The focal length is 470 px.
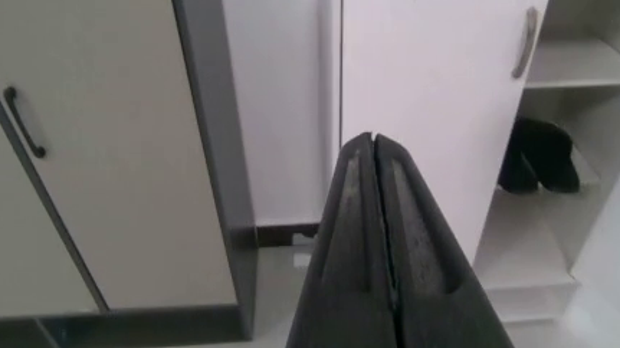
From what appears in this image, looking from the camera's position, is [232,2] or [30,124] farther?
[232,2]

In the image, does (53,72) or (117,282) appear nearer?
(53,72)

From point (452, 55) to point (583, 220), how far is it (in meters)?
0.505

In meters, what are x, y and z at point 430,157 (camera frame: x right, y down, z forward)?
(0.169, -0.023, 0.659)

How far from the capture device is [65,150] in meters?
0.629

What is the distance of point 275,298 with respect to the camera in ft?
3.441

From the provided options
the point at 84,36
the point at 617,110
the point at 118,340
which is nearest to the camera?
the point at 84,36

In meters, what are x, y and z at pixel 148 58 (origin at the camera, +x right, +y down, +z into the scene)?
(-0.182, -0.131, 0.543)

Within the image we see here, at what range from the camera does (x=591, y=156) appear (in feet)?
2.691

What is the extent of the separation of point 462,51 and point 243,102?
468 millimetres

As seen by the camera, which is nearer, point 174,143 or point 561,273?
point 174,143

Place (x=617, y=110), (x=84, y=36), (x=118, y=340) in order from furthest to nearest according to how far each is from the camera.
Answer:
(x=118, y=340), (x=617, y=110), (x=84, y=36)

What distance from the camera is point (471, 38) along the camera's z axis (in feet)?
1.780

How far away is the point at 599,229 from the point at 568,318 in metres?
0.285

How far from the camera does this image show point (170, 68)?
55.2 centimetres

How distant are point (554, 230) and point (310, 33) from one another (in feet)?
2.111

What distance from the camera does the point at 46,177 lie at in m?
0.659

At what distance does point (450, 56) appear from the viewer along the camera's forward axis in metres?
0.557

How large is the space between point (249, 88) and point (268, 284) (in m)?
0.448

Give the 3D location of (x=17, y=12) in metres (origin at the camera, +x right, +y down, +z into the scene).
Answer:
(-0.307, -0.170, 0.509)

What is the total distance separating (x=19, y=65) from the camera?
21.65 inches

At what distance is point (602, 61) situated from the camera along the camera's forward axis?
708 mm

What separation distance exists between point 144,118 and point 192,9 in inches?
5.85
